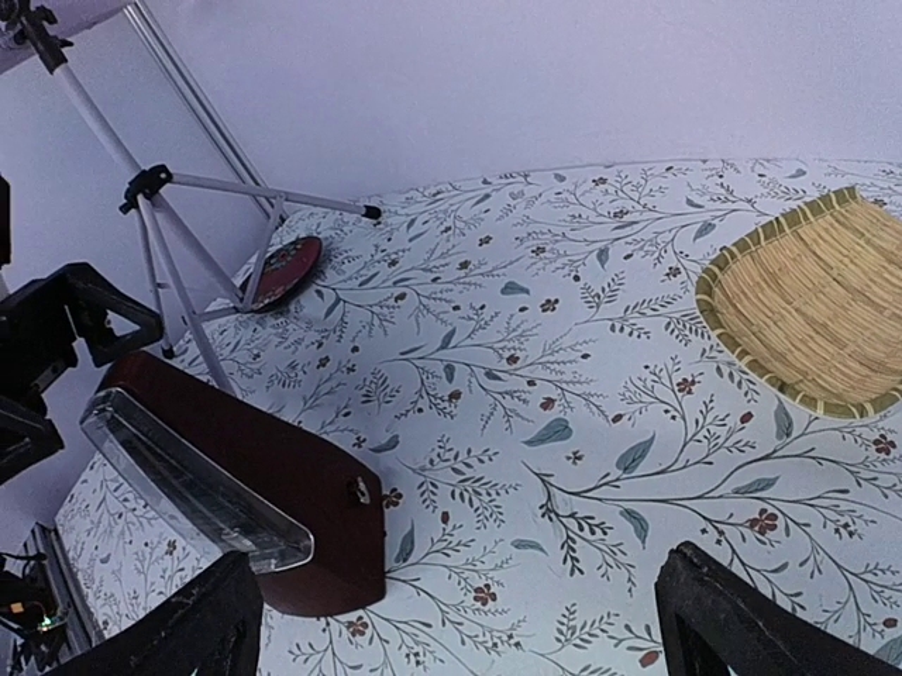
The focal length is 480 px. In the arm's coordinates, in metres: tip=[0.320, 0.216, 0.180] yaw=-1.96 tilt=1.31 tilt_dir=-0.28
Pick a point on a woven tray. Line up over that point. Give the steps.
Woven tray: pixel (799, 299)
Where the gripper would land: (596, 665)
Offset right in the picture ~ 0.195 m
Offset up in the picture ~ 0.185 m
Picture right, in the arm's axes = (cos(yaw), sin(yaw)) = (cos(-1.96), sin(-1.96)) = (-0.379, -0.925)
Picture up, in the arm's axes = (-sin(yaw), cos(yaw)) = (0.925, -0.379)
Move = offset right * picture right + offset up * picture up = 0.195 * (-0.379, -0.925) + 0.185 * (0.925, -0.379) = (0.097, -0.250) m
New position = tip + move = (0.320, 0.216) + (0.097, -0.250) = (0.417, -0.034) m
Distance to move = sqrt(0.097**2 + (-0.250)**2) = 0.268 m
Lined up already (within 0.02 m)? 0.268 >= 0.02, so no
